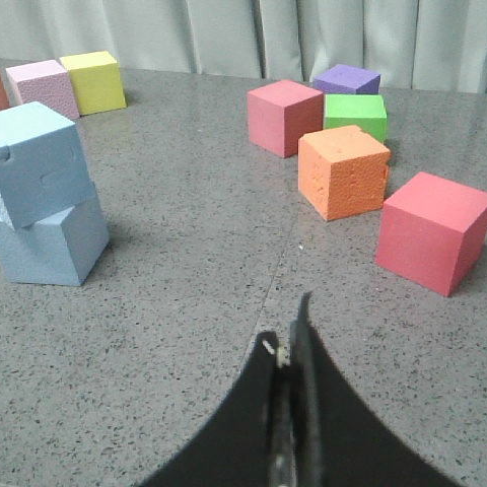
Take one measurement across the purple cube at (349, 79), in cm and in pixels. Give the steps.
True size ≈ 7.7 cm
Edge pixels: (315, 77), (380, 81)
Size in pixels = √((380 - 315)² + (81 - 77)²) = 65 px
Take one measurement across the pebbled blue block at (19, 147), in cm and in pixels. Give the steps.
True size ≈ 8.2 cm
Edge pixels: (7, 109), (43, 217)
Size in pixels = √((43 - 7)² + (217 - 109)²) = 114 px
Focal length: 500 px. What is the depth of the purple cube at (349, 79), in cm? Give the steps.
Distance = focal length · true size / size in pixels = 500 · 7.7 / 65 = 59.2 cm
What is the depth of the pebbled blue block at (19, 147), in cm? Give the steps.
Distance = focal length · true size / size in pixels = 500 · 8.2 / 114 = 36.0 cm
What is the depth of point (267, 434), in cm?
7.3
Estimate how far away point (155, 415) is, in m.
0.295
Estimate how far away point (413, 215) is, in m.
0.356
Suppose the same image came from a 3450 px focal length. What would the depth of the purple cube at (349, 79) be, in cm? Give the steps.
Distance = focal length · true size / size in pixels = 3450 · 7.7 / 65 = 408.7 cm
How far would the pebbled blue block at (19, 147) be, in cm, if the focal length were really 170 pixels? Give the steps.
Distance = focal length · true size / size in pixels = 170 · 8.2 / 114 = 12.2 cm
